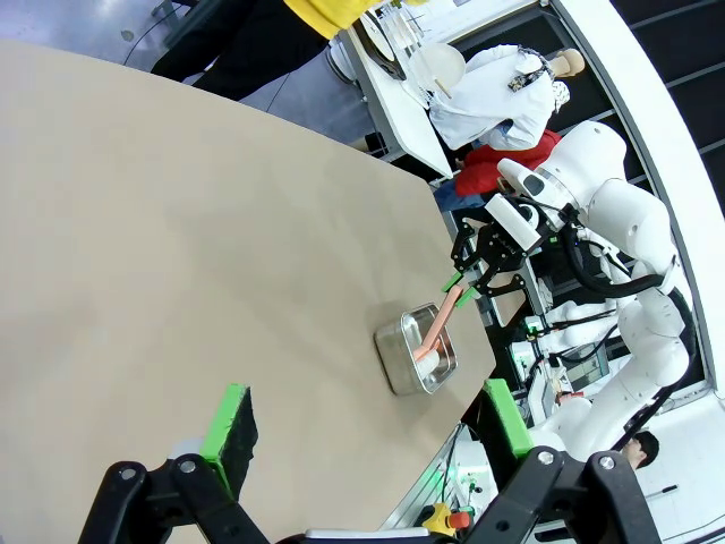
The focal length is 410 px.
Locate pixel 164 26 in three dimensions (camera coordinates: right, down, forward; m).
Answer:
(-0.962, -1.231, 1.588)

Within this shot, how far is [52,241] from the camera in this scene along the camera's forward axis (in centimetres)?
24.9

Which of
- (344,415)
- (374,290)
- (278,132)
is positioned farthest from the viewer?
(374,290)

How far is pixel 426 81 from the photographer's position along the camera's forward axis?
158.6 cm

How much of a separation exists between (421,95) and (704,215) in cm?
328.7

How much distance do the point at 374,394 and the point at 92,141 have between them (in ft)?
1.507

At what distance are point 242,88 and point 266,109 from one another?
1049mm

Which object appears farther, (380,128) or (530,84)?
(530,84)

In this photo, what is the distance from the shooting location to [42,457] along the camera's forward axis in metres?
0.190

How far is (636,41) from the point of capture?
2897mm

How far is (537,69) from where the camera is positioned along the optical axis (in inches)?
65.28

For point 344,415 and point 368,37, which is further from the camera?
point 368,37

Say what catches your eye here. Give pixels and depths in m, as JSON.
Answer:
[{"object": "table", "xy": [170, 227], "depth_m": 0.359}, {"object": "pan", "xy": [398, 364], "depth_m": 0.579}]

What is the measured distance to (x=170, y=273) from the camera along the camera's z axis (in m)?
0.342

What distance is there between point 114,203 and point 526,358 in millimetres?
2132

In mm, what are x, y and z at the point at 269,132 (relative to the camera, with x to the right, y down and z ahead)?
(-134, -212, 562)

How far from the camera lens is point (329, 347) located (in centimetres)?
50.7

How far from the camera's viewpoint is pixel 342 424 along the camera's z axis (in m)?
0.469
